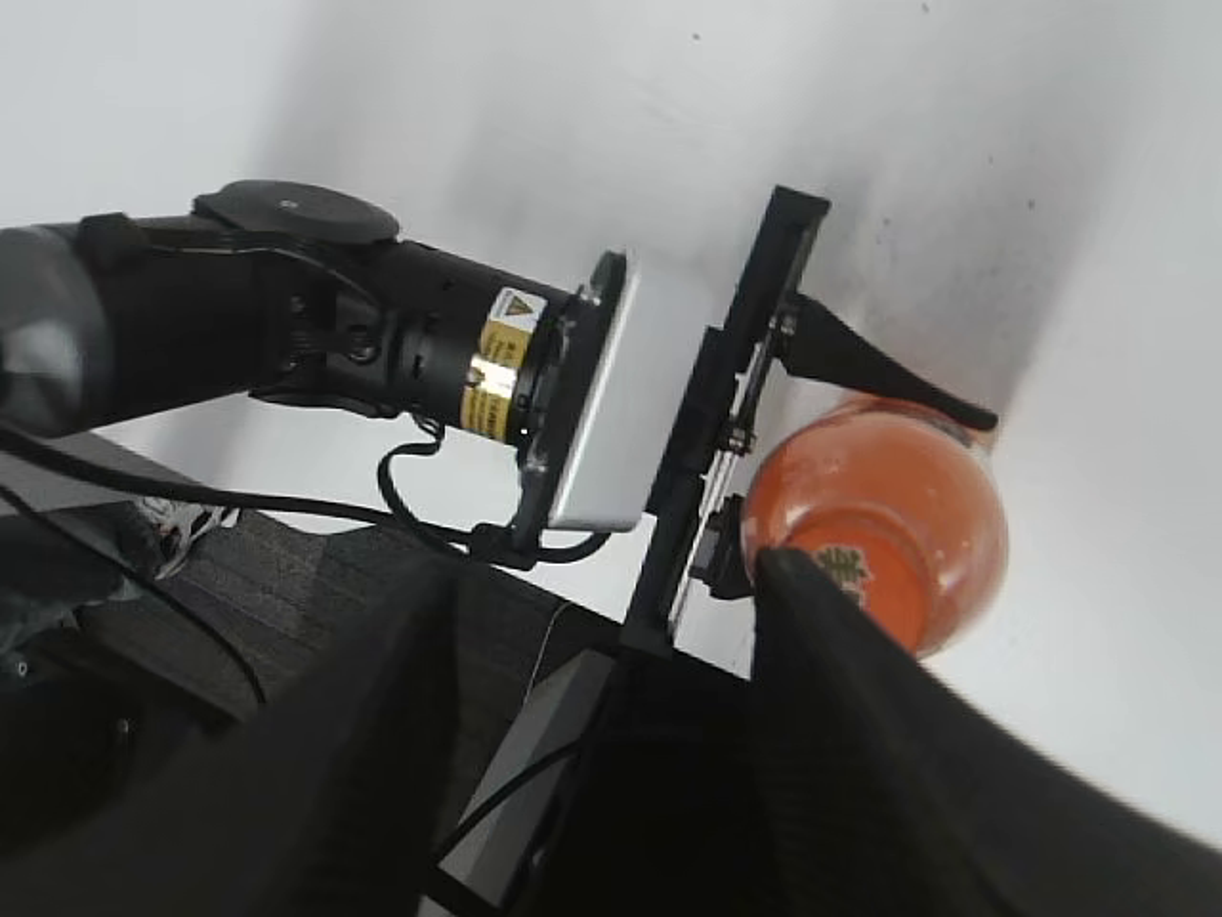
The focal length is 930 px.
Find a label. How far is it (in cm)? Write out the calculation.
Position in the image: (516, 314)
Endpoints: (478, 434), (520, 291)
Size in the image = √((520 - 478)² + (434 - 291)²) = 149 px
Physical size ≈ 5.0 cm
Distance = focal length × physical size / size in the image = 930 × 5.0 / 149 = 31.2 cm
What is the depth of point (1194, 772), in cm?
35.9
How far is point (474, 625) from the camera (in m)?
1.39
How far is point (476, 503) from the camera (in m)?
0.47
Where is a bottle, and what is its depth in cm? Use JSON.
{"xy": [867, 526], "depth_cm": 17.8}
